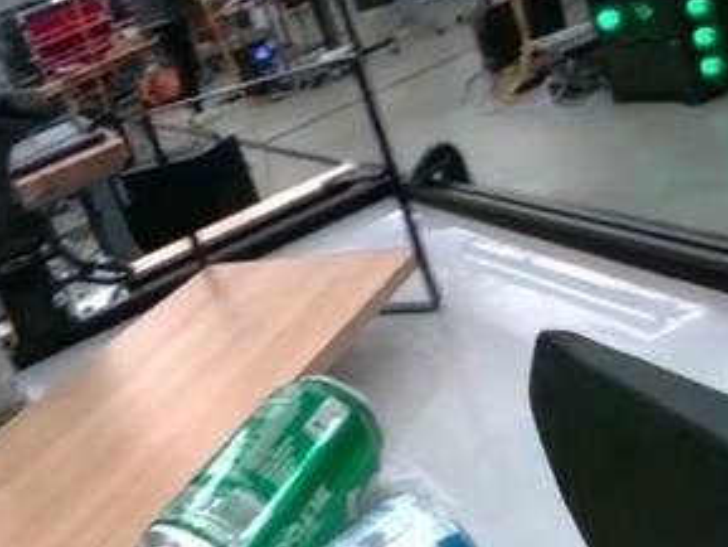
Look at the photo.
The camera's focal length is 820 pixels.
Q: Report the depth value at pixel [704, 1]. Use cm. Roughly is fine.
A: Close to 326cm.
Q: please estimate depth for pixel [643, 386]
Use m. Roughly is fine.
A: 0.10m from the camera.
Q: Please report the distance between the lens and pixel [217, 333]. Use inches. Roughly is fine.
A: It's about 21in away.
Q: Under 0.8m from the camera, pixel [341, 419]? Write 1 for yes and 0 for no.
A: 1
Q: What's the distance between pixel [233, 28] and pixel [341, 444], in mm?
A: Somewhere around 4364mm.
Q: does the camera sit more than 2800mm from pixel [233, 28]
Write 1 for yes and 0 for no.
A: 1
